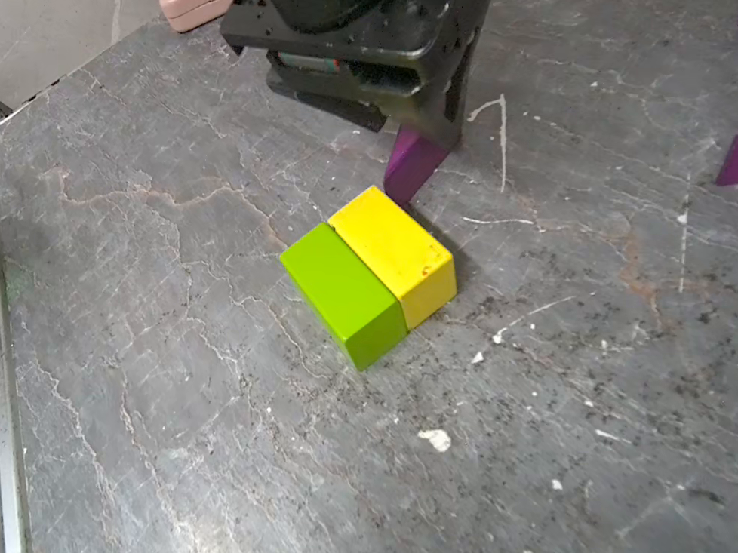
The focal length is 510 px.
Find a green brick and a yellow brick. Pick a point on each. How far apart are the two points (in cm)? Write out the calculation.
Green brick: at (346, 295), depth ≈ 22.6 cm
Yellow brick: at (386, 238), depth ≈ 23.4 cm
Gap across the image ≈ 3.1 cm
Depth gap = 23.4 − 22.6 = 0.8 cm
Distance = √(gap across the image² + depth gap²) = √(3.1² + 0.8²) = 3.2 cm
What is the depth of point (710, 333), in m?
0.196
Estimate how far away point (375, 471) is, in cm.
21.3
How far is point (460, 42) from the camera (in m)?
0.185
